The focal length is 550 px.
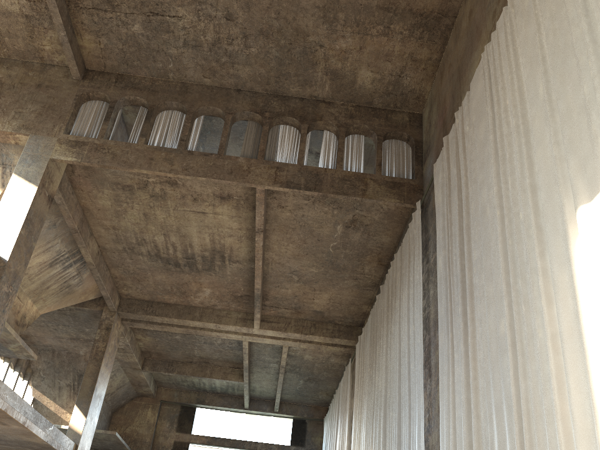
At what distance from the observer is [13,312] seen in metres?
14.4

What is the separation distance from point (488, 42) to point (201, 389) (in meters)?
20.5

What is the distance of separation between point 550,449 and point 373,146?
1357 centimetres

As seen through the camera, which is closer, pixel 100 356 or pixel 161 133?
pixel 161 133

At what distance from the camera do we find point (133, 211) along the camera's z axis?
14115 mm

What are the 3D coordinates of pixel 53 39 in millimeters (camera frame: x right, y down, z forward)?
(-5485, -4090, 12926)

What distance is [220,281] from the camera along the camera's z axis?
54.4 ft

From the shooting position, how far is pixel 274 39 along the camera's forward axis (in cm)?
1238

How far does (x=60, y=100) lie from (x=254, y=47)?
14.8ft

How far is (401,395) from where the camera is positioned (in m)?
10.5

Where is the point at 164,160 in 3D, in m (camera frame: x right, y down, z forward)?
(-2.91, -1.36, 12.07)

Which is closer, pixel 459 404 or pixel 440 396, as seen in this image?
pixel 459 404

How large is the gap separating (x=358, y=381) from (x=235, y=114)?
853 centimetres

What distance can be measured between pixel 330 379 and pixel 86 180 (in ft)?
44.3

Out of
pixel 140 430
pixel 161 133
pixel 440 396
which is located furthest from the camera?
pixel 140 430

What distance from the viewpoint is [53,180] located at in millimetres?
12091

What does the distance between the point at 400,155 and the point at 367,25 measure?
291 cm

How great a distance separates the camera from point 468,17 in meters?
10.7

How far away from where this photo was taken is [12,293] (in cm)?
1057

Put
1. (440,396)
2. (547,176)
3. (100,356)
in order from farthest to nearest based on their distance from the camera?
(100,356) → (440,396) → (547,176)

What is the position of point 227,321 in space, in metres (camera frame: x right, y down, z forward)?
(-2.39, 3.16, 17.89)

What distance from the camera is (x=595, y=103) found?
5127 millimetres

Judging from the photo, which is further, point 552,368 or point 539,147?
point 539,147
